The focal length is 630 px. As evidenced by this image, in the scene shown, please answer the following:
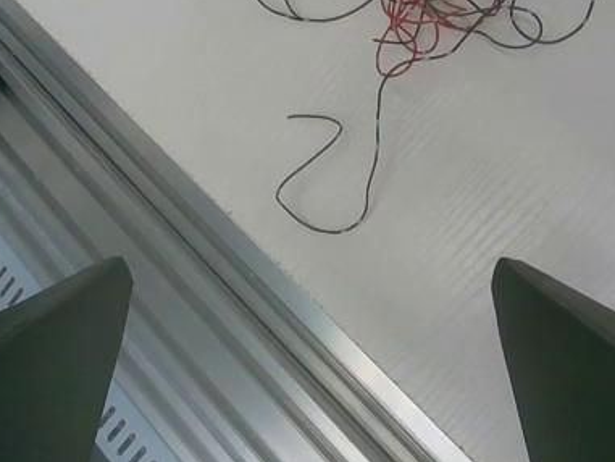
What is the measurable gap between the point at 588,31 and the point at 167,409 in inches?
12.75

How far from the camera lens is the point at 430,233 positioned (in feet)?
1.130

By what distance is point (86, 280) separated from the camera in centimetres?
12.6

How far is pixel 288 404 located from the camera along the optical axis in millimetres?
365

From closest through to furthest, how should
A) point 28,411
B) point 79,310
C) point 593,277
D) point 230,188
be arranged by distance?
point 28,411, point 79,310, point 593,277, point 230,188

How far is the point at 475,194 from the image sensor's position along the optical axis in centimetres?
33.7

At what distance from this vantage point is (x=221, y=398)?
380 millimetres

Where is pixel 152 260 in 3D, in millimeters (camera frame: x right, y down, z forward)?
(-100, 19, 406)

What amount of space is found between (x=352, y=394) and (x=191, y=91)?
214 mm

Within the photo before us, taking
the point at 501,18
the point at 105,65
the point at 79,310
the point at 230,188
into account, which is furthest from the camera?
the point at 105,65

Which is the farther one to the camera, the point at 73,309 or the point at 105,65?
the point at 105,65

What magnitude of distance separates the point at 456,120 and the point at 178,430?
0.246 meters

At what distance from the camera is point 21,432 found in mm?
98

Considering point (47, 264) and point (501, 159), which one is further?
point (47, 264)

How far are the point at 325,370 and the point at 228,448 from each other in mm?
76

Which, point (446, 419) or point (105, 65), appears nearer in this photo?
point (446, 419)

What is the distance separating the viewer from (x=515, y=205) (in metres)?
0.330

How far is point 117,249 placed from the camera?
1.367ft

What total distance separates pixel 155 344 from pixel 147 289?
0.115ft

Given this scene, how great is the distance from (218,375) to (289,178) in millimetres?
126

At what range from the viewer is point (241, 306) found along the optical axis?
382mm

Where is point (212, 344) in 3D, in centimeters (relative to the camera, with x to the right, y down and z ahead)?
(-5.8, 6.9, 38.6)

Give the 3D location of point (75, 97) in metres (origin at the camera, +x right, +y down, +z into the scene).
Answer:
(-0.164, -0.094, 0.441)
